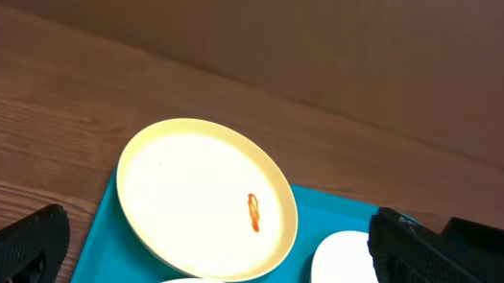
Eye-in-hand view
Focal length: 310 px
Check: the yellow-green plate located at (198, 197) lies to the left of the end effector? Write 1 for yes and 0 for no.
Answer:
1
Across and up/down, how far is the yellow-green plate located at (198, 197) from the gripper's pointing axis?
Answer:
Left: 2.1 centimetres and down: 14.4 centimetres.
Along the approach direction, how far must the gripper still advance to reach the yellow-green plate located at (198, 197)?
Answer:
17.3 centimetres.
